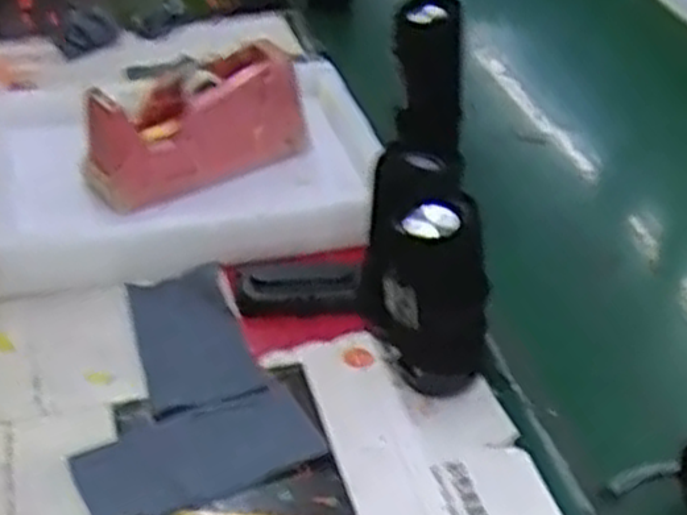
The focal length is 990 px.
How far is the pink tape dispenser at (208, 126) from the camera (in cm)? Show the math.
Edge pixels: (83, 162), (301, 99)
True size ≈ 20.8 cm
Apparent size = √((301 − 83)² + (162 − 99)²) = 227 px
Depth = focal length × true size / apparent size = 990 × 20.8 / 227 = 90.7 cm
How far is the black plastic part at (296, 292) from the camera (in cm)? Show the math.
Edge pixels: (233, 287), (359, 287)
True size ≈ 10.3 cm
Apparent size = 359 − 233 = 126 px
Depth = focal length × true size / apparent size = 990 × 10.3 / 126 = 80.9 cm
